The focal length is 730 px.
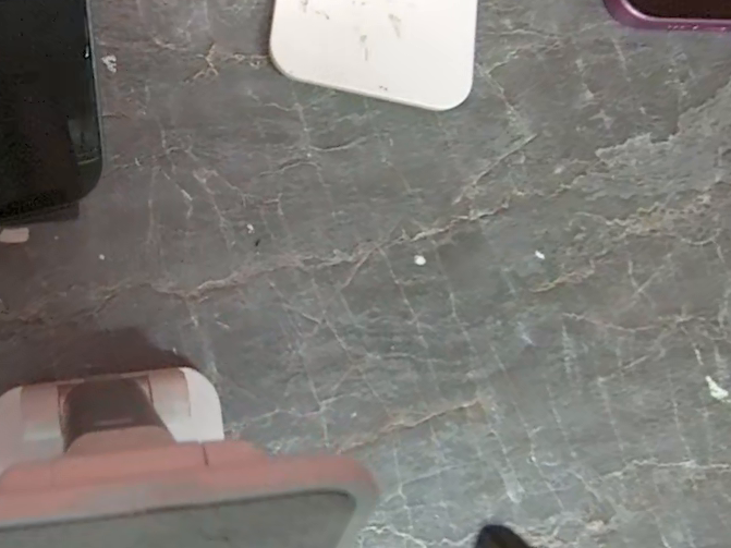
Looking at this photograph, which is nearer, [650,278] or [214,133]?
[214,133]

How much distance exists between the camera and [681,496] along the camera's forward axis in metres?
0.272

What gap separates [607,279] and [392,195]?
7.0 centimetres

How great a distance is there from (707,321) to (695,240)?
24 millimetres

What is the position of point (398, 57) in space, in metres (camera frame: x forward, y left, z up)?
(0.248, -0.010, 0.066)

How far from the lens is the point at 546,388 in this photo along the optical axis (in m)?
0.260

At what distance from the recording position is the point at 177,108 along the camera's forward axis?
22.6cm

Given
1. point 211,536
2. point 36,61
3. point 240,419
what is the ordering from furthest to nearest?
1. point 240,419
2. point 36,61
3. point 211,536

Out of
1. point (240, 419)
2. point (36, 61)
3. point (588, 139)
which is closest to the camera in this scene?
point (36, 61)

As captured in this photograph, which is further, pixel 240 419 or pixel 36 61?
pixel 240 419

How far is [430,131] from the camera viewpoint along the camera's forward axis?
25.7 centimetres

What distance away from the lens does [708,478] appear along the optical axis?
27.5cm

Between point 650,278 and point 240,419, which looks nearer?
point 240,419

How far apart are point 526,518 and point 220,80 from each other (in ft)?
0.492

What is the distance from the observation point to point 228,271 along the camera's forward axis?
22.7 cm

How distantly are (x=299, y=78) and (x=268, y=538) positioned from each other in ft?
0.507

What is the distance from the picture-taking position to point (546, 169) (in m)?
0.270

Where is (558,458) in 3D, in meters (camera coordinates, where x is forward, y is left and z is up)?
(0.259, -0.051, -0.048)

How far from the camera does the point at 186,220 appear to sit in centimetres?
22.4

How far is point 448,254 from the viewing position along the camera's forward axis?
25.4cm

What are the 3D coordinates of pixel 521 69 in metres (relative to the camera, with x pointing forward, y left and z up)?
(0.272, -0.049, 0.066)

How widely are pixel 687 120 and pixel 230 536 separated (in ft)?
0.764

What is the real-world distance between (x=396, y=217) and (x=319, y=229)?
0.025 m
